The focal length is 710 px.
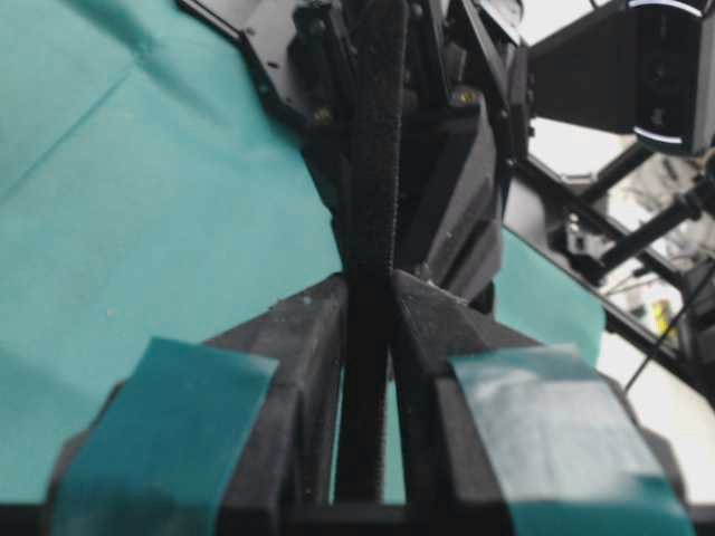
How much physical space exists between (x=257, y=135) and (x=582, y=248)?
17.01 inches

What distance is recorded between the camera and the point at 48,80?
0.453 metres

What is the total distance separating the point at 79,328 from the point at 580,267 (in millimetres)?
586

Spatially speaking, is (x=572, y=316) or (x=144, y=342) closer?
(x=144, y=342)

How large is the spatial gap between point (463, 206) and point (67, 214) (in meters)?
0.267

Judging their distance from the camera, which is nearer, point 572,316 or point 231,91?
point 231,91

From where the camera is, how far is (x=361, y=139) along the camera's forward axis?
15.3 centimetres

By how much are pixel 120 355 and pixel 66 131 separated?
15.8cm

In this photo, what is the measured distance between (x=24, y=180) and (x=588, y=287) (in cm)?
57.1

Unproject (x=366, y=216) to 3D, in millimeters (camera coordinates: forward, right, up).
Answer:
(153, 4, 10)

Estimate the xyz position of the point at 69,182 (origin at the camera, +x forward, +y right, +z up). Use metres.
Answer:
(0.412, -0.160, 0.047)

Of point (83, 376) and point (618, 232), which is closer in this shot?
point (83, 376)

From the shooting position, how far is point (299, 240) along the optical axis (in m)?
0.507

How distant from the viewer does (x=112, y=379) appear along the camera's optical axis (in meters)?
0.351

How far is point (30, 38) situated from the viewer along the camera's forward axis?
0.467m

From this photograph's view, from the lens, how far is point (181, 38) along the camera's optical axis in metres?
0.567

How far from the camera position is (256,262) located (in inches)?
18.34

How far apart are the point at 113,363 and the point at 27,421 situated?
5.4cm

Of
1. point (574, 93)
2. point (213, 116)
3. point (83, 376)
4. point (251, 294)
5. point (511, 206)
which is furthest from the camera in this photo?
point (511, 206)

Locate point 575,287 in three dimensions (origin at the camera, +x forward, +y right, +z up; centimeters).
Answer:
(70.3, 22.7, -2.4)

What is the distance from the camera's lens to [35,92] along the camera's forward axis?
44.0 centimetres

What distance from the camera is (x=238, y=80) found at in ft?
1.903

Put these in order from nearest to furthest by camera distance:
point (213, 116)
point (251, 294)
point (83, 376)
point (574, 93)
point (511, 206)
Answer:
1. point (574, 93)
2. point (83, 376)
3. point (251, 294)
4. point (213, 116)
5. point (511, 206)
